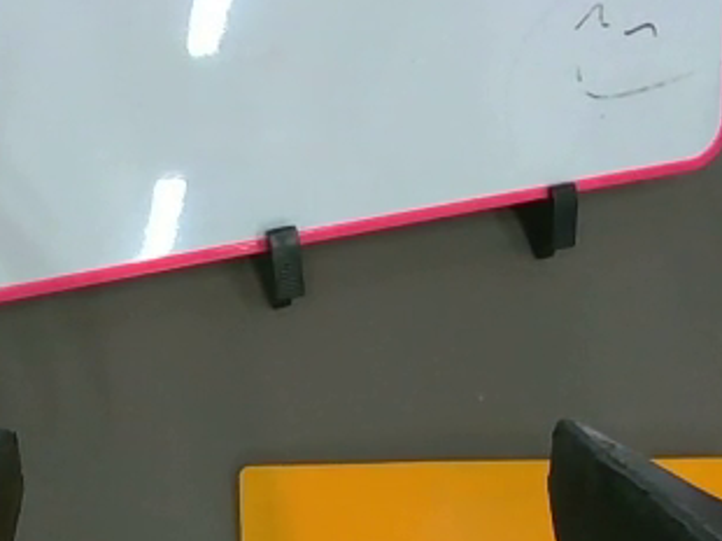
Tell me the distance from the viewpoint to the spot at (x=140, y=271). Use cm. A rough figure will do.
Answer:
About 37 cm
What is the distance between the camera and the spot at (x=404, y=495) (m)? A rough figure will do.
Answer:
About 0.38 m
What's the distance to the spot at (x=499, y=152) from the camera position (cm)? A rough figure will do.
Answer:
About 42 cm
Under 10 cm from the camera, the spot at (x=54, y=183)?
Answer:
Nope
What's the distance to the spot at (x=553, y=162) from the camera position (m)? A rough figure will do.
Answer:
About 0.44 m
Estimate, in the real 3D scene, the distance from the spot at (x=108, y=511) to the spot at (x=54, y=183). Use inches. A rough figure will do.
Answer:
About 5 in
